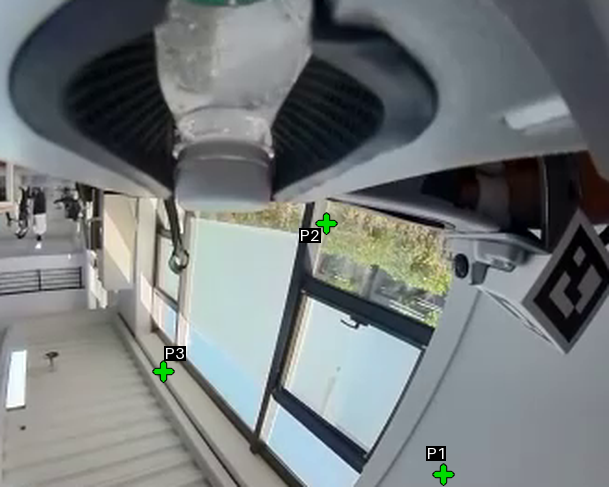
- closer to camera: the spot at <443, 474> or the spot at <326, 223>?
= spot at <443, 474>
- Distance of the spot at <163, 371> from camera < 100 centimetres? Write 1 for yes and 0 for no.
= 0
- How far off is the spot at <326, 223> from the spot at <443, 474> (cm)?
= 145
